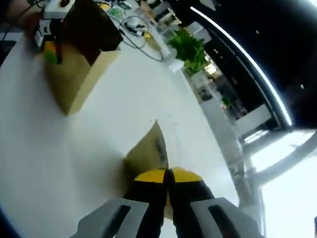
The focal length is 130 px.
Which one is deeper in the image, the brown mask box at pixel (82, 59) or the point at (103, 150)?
That's the point at (103, 150).
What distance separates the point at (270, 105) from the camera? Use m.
That's 3.495 meters.
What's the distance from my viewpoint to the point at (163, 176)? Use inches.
It's 3.9 inches away.
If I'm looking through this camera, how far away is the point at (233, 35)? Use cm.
I'd estimate 291.8 centimeters.
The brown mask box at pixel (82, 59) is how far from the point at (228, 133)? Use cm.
Estimated: 111.3 centimeters.
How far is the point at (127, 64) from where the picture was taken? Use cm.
About 44.6 centimeters.
